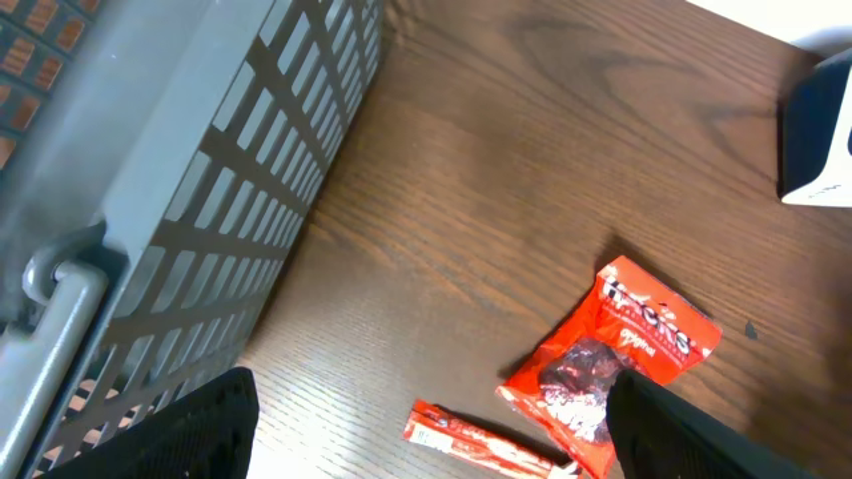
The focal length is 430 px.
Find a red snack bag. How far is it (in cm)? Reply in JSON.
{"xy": [634, 327], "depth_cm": 34.7}
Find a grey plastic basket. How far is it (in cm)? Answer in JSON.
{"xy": [169, 161], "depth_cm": 11.9}
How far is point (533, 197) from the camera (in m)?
0.390
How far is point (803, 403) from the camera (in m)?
0.375
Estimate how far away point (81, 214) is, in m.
0.364
